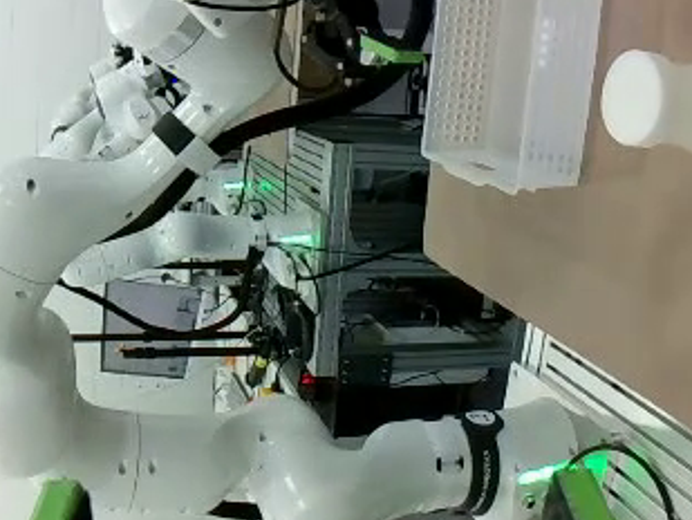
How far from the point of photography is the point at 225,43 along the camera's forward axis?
64.8 centimetres

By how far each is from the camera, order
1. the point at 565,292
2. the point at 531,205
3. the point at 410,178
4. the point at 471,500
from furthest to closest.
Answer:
the point at 410,178, the point at 471,500, the point at 531,205, the point at 565,292

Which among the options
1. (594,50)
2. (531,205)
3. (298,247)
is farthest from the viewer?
(298,247)

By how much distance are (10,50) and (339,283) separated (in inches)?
134.24

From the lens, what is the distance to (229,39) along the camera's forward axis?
2.106ft

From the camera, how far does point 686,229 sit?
0.606 metres

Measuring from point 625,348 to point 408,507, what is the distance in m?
0.329

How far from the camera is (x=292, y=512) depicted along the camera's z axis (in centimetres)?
78.3

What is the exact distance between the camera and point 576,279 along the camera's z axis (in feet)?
2.462

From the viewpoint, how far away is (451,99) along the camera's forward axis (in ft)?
2.894

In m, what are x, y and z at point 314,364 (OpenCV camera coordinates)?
(-0.075, 0.254, 1.973)

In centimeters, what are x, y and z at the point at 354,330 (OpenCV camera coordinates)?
(2.7, 20.3, 234.2)

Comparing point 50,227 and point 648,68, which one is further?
point 50,227

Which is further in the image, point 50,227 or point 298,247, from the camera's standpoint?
point 298,247

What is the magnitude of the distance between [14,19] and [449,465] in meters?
4.384

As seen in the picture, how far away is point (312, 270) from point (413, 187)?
2.448ft

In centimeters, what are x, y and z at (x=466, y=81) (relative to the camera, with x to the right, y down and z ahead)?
(13.5, -19.7, 88.1)

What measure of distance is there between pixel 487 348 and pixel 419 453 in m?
1.440

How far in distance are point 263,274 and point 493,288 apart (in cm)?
130.2

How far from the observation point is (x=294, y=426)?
0.838m

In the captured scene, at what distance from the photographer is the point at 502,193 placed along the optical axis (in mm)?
880

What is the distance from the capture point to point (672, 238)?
621 millimetres
